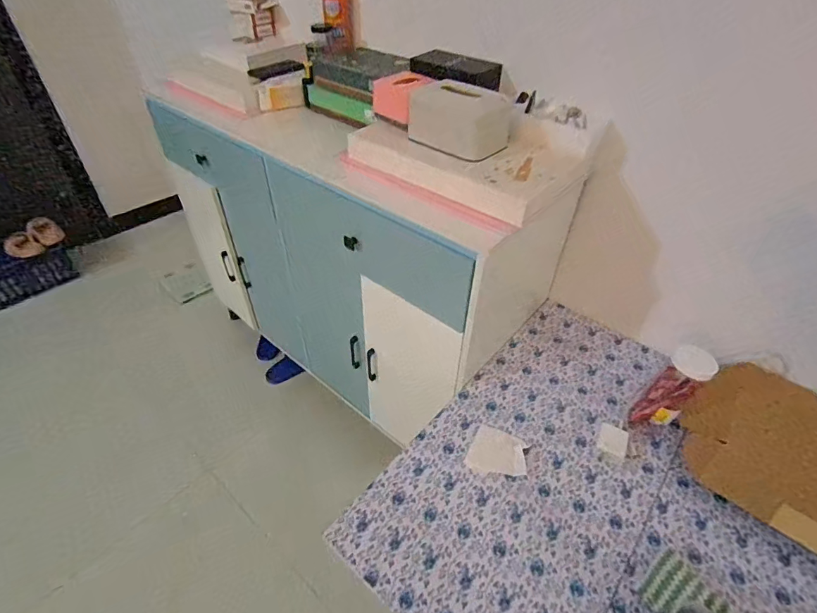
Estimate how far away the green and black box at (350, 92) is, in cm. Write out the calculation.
Edges: (309, 69), (408, 69)
True size: about 24.8 cm
Size in the image = 408 - 309 = 99 px
Focal length: about 430 px
Distance from the camera = focal length * true size / size in the image = 430 * 24.8 / 99 = 107.7 cm
